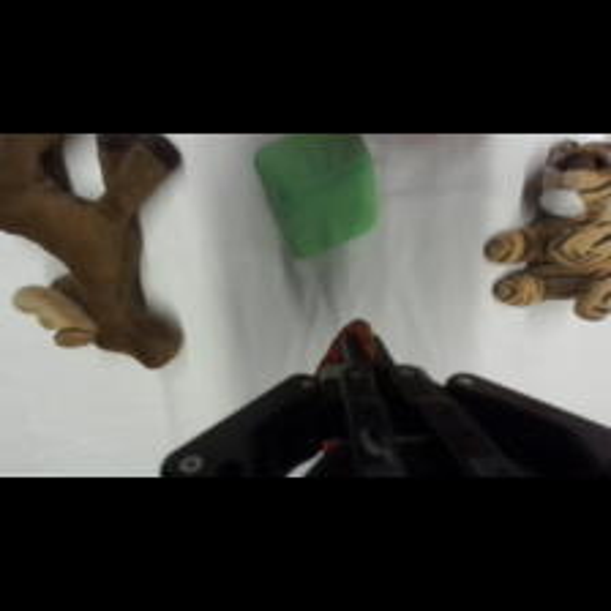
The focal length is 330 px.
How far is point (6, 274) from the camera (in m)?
0.292
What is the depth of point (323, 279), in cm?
30.7
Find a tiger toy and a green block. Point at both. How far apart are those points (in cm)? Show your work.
Tiger toy: pixel (568, 252), depth ≈ 24.6 cm
Green block: pixel (320, 186), depth ≈ 24.3 cm
Gap across the image ≈ 19.2 cm
Depth gap = 24.6 - 24.3 = 0.3 cm
Straight-line distance = √(gap across the image² + depth gap²) = √(19.2² + 0.3²) = 19.2 cm
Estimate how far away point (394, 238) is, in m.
0.299
